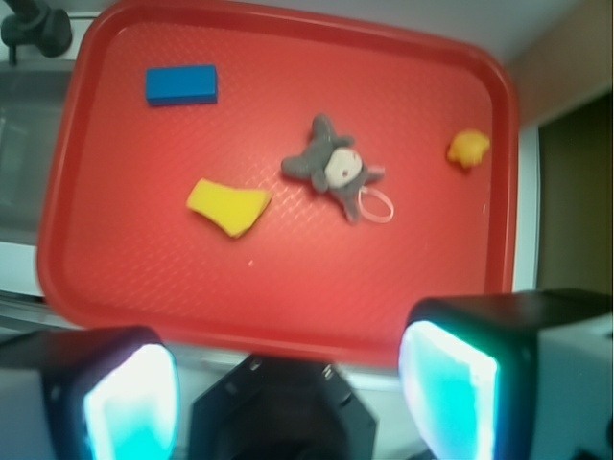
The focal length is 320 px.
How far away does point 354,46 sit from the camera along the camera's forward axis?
291 mm

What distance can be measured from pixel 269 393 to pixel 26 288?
239 mm

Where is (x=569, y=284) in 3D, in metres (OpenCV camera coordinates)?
(0.252, 0.045, 0.267)

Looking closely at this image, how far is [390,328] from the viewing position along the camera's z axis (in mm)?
277

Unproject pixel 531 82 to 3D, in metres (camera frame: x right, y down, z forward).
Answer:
(0.227, -0.144, 0.278)

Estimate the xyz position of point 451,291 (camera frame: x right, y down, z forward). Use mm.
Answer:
(144, 52, 281)

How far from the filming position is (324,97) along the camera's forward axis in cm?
28.8

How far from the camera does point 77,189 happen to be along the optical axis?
273 millimetres

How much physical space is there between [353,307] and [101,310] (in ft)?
0.71

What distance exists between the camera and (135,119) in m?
0.28

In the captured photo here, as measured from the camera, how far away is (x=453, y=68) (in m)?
0.29

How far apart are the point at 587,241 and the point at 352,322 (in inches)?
8.55

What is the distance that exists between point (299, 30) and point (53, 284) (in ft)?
1.03

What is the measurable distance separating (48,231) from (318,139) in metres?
0.24

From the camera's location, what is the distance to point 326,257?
10.95 inches

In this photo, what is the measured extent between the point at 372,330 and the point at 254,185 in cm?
16.4

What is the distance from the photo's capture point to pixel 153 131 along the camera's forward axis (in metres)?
0.28

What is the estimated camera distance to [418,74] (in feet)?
0.97
